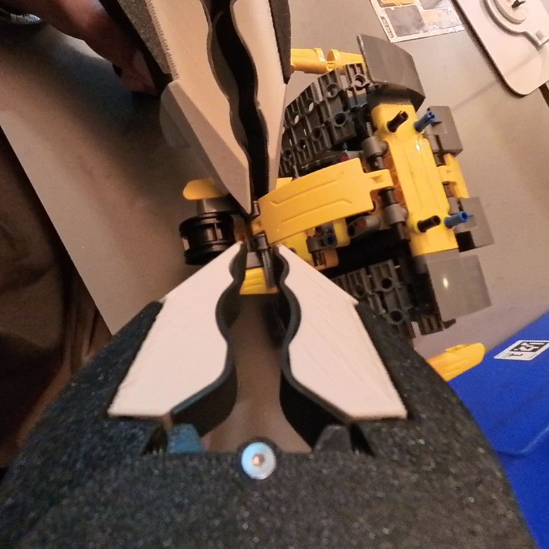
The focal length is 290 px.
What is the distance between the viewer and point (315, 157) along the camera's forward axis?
16.9cm

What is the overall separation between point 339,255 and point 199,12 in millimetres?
126

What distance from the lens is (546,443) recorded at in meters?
0.301

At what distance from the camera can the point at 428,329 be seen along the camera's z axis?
0.138 metres

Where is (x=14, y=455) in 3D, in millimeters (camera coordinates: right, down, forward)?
(-208, 145, 226)

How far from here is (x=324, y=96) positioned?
6.21 inches

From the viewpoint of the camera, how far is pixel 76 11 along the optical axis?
138 mm

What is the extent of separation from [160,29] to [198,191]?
0.065m

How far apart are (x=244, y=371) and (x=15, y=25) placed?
0.293 meters

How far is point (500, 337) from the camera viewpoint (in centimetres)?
30.7

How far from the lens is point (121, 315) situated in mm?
193

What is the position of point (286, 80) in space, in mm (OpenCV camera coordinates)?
(6, -101, 153)

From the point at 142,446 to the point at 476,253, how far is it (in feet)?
1.165

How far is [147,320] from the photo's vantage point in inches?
3.42

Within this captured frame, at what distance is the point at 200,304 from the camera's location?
3.70 inches

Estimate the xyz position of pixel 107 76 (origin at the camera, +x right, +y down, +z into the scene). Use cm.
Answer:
(-12.6, -14.8, 21.5)
